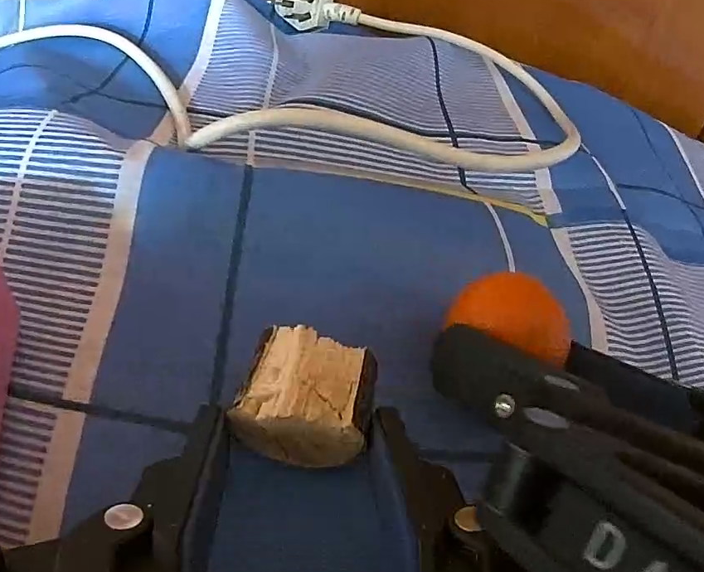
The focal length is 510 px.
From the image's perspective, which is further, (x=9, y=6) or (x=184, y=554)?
(x=9, y=6)

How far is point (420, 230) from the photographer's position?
0.18 metres

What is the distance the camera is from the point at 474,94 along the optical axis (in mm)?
254

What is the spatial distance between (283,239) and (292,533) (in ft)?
0.29

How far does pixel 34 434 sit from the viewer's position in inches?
4.22

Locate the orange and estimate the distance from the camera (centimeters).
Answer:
(512, 315), 13.4 centimeters

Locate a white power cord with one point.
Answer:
[384,124]

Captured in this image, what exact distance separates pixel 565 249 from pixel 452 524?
0.16 meters

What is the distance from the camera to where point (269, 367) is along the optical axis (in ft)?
0.37

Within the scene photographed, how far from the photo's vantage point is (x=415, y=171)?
206 millimetres

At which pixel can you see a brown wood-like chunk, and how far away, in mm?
(305, 410), 107 mm

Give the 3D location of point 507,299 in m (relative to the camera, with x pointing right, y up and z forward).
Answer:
(0.043, -0.004, 0.137)

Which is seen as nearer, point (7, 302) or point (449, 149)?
point (7, 302)

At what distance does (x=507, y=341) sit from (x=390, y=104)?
5.62 inches

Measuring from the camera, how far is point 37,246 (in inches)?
5.38

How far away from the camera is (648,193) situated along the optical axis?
0.26 m

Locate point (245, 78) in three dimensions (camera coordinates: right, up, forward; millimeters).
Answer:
(-49, 100, 226)

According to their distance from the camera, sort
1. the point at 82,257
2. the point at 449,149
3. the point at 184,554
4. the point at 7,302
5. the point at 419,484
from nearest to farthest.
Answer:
the point at 184,554 < the point at 419,484 < the point at 7,302 < the point at 82,257 < the point at 449,149

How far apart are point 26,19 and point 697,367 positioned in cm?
40.4

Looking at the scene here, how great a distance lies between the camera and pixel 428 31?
267mm
